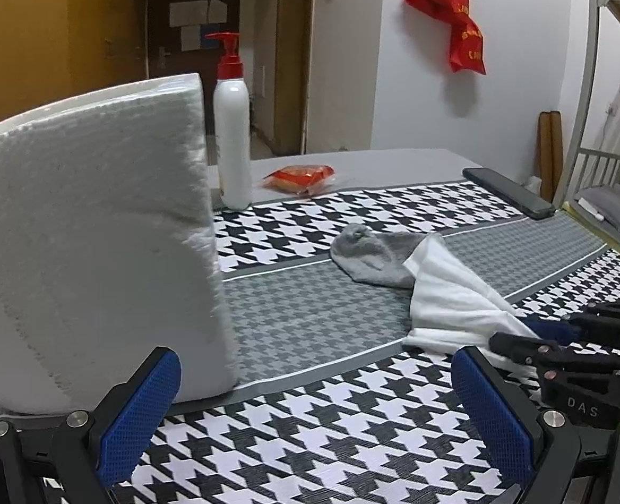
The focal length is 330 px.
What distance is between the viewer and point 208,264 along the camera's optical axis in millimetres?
127

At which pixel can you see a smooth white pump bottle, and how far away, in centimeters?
(233, 138), 32.2 centimeters

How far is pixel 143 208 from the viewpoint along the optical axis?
103 mm

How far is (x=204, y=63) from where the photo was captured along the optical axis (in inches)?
121.60

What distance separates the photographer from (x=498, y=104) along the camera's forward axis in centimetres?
151.2

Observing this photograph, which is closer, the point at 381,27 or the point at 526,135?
the point at 381,27

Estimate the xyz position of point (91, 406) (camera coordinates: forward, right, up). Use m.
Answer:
(0.145, -0.129, -0.090)

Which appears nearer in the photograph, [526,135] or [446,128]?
[446,128]

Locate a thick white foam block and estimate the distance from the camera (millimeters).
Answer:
(63, 245), 96 millimeters

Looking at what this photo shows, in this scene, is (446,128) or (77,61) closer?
(77,61)

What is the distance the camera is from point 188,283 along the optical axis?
0.126m

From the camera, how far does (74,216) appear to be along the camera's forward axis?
9.3cm

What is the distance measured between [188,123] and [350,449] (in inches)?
6.60

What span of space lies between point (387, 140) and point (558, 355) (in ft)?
4.664

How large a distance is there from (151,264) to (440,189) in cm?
43.2

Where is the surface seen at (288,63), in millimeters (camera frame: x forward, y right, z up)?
(2426, -186, 1585)

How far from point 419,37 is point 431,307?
143.9 cm

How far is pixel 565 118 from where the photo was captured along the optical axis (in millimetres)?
1679

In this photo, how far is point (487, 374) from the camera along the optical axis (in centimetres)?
8.5
